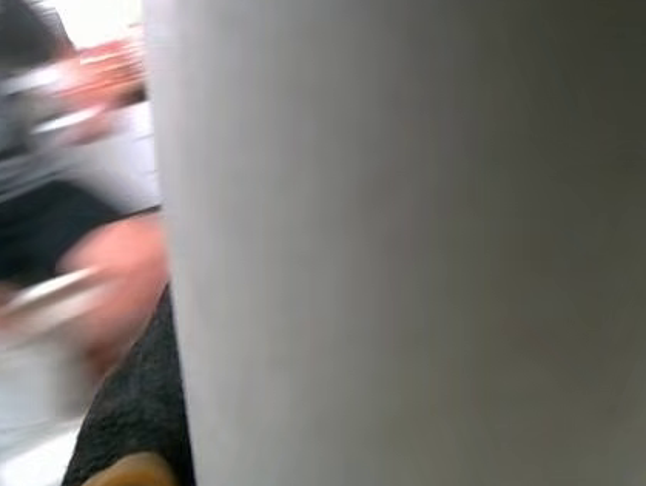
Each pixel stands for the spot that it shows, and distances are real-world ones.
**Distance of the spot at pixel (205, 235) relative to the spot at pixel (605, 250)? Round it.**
4 cm.

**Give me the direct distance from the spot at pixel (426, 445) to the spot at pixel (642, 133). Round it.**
3 cm.

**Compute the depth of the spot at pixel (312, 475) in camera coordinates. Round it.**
7 cm.

